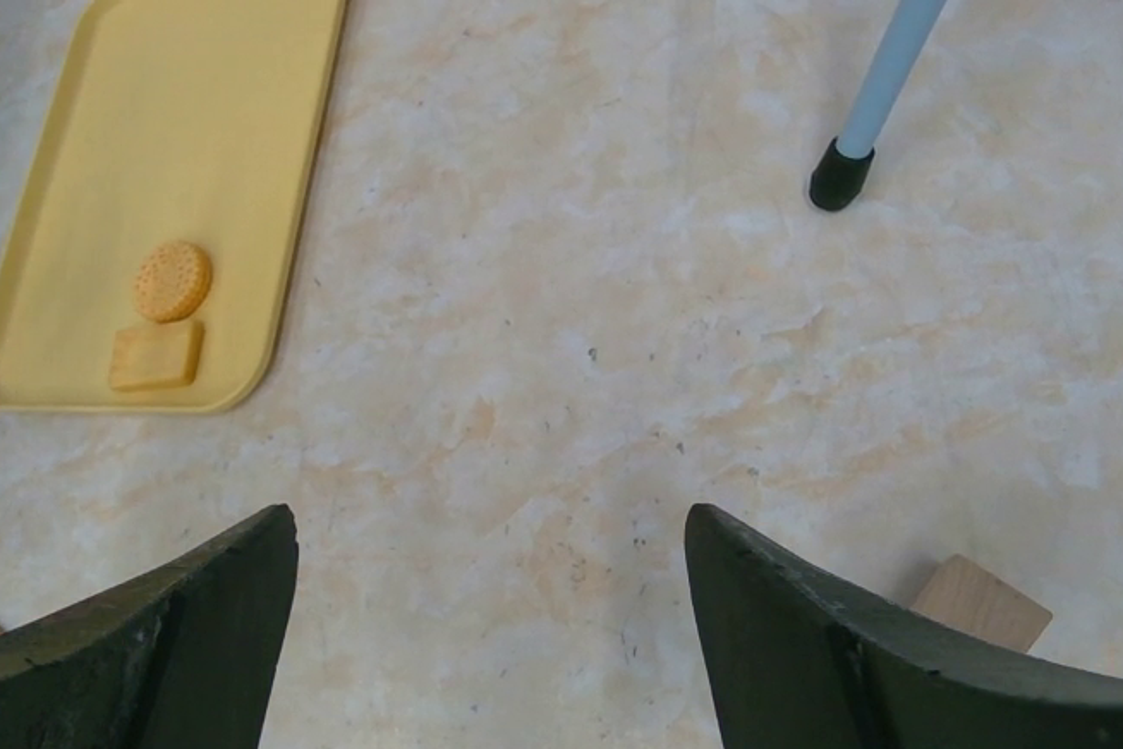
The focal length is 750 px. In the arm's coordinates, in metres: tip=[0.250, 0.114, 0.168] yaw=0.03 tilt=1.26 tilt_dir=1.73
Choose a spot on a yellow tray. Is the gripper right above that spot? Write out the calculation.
Yellow tray: pixel (179, 141)
Going straight down, the gripper lands at: (643, 606)
Gap right in the picture ≈ -0.264 m
Gap up in the picture ≈ 0.285 m
Picture right, in the arm's axes = (cos(yaw), sin(yaw)) = (cos(0.03), sin(0.03)) = (1.000, 0.030)
Picture up, in the arm's axes = (-sin(yaw), cos(yaw)) = (-0.030, 1.000)
Move = gap right × picture right + gap up × picture up = -0.264 × (1.000, 0.030) + 0.285 × (-0.030, 1.000) = (-0.273, 0.277) m
Goal = tip + move = (0.250, 0.114) + (-0.273, 0.277) = (-0.023, 0.391) m
Distance to move = √((-0.273)² + 0.277²) = 0.389 m
Lined up (within 0.02 m)? 0.389 ≥ 0.02, so no
